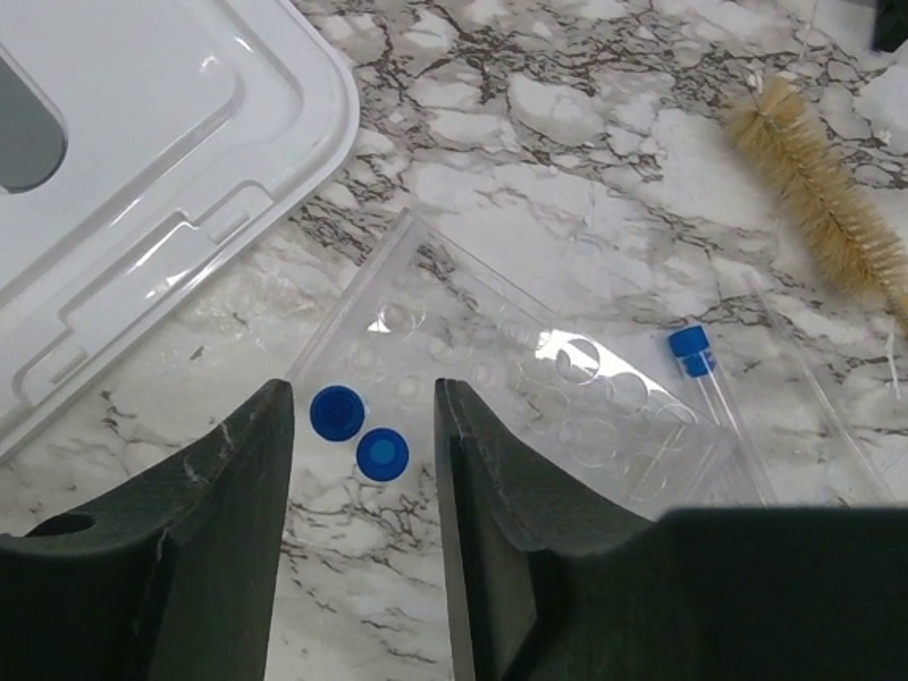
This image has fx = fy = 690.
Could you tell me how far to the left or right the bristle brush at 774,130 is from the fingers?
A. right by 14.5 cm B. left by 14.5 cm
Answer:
A
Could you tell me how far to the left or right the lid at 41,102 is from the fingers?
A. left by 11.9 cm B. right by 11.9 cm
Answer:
A
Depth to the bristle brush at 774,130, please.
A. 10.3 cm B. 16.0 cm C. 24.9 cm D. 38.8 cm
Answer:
C
